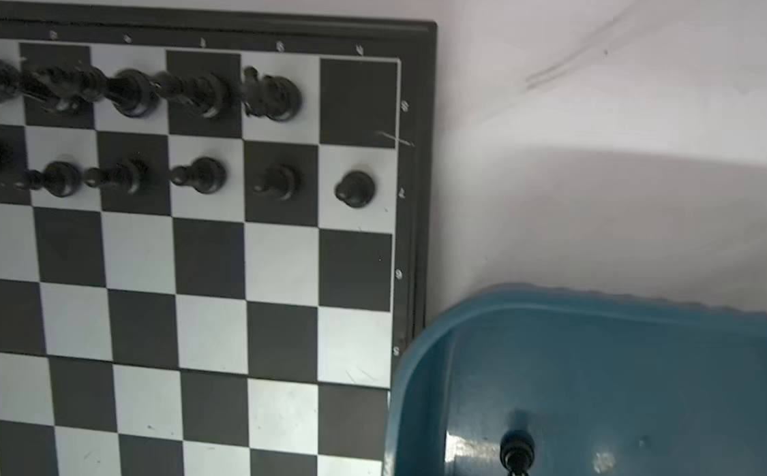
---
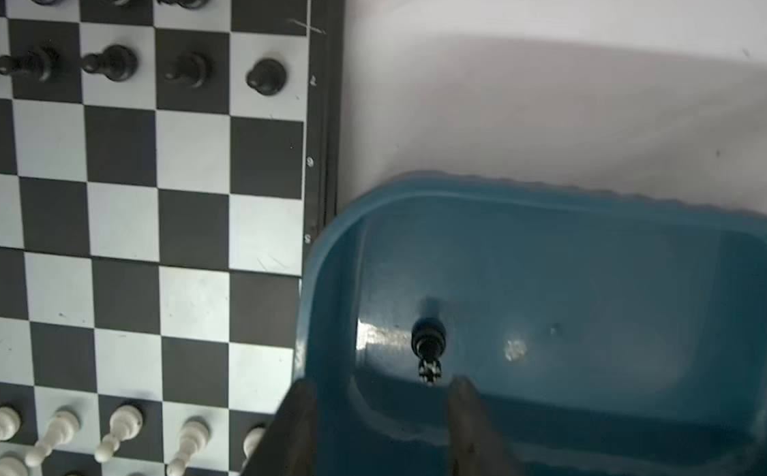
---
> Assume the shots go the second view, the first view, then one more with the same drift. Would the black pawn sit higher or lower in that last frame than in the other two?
lower
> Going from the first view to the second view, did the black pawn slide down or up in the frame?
up
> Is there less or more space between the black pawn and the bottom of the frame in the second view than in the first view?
more
